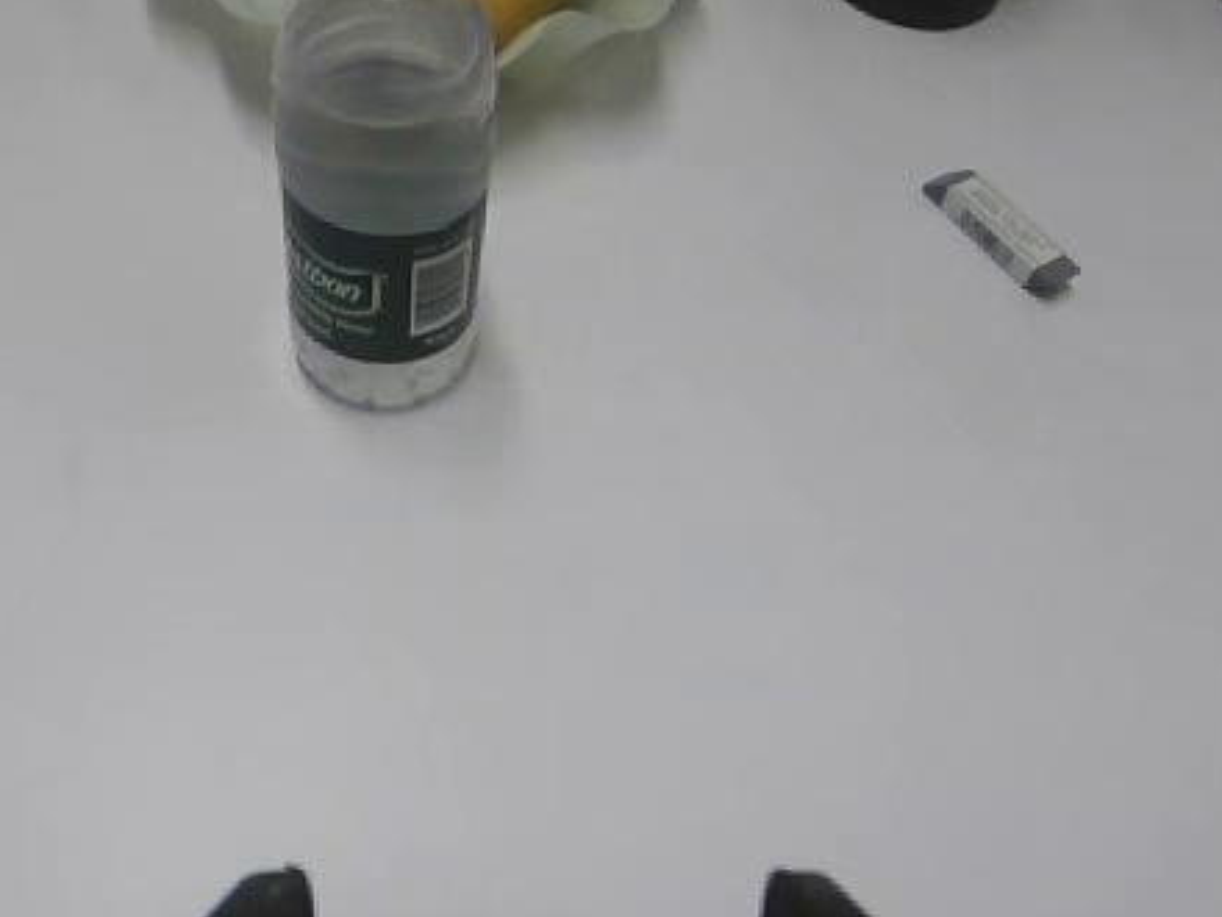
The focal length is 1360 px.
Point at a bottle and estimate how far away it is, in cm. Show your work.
Position in the image: (381, 70)
Edge pixels: (284, 198), (484, 198)
Span in the image = 484 − 284 = 200 px
Physical span ≈ 5.2 cm
Depth = focal length × physical span ÷ span in the image = 1360 × 5.2 ÷ 200 = 35.4 cm
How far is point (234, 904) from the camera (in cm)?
10.8
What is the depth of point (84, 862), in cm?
34.5
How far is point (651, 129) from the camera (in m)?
0.51
